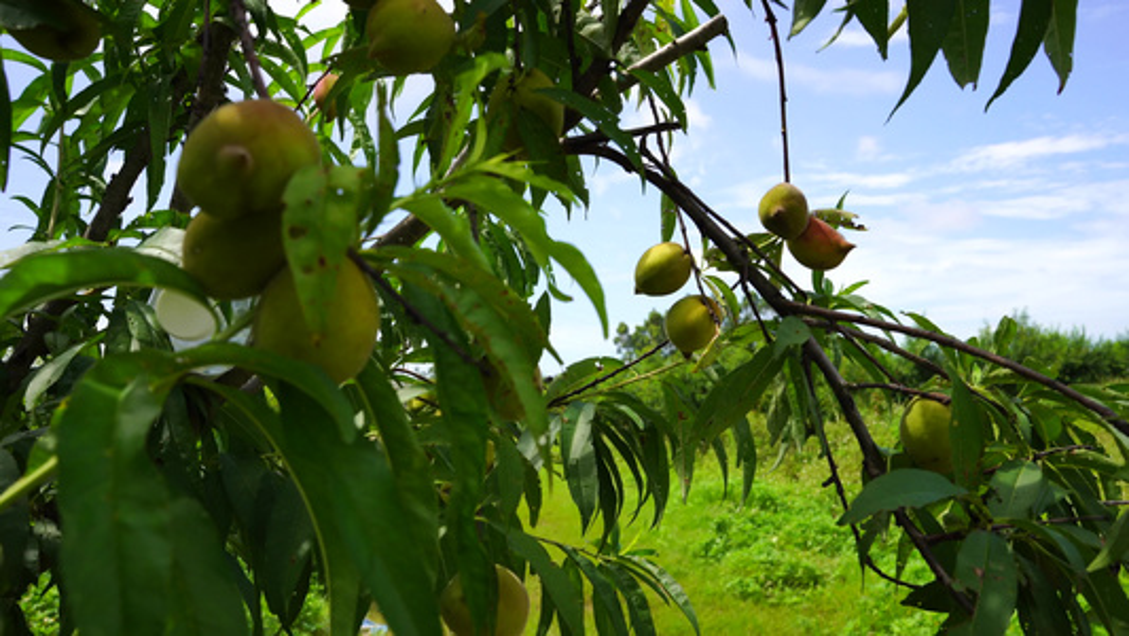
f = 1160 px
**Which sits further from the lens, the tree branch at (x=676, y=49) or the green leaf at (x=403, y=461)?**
The tree branch.

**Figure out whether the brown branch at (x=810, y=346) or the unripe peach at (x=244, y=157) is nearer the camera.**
The unripe peach.

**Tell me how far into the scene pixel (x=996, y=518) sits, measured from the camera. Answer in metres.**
0.687 m.

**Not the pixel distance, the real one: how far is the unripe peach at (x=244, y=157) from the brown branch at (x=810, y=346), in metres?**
0.445 m.

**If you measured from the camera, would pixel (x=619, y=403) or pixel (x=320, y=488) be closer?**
Pixel (x=320, y=488).

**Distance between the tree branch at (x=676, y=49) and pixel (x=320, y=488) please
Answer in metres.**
0.517 m.

